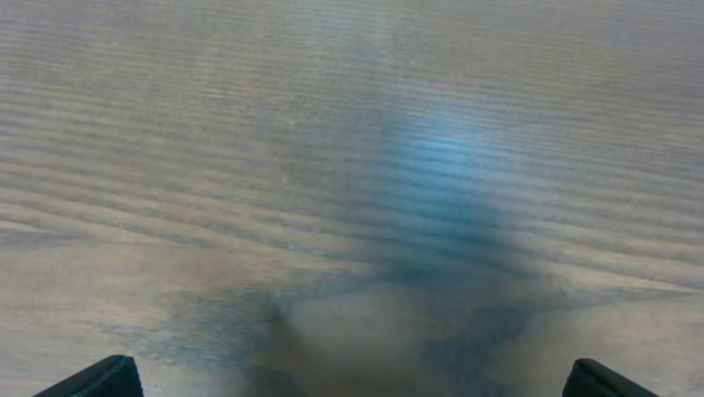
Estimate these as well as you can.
Which is closer to the camera if you compare the spot at (x=143, y=41) and the spot at (x=104, y=372)? -> Of the two, the spot at (x=143, y=41) and the spot at (x=104, y=372), the one nearest the camera is the spot at (x=104, y=372).
How far apart, point to point, are the spot at (x=65, y=211) and the spot at (x=377, y=367)? Round it. -> distance from the spot at (x=65, y=211) to the spot at (x=377, y=367) is roughly 14 cm
Is the spot at (x=377, y=367) in excess of 7 cm from the lens? Yes or no? -> Yes
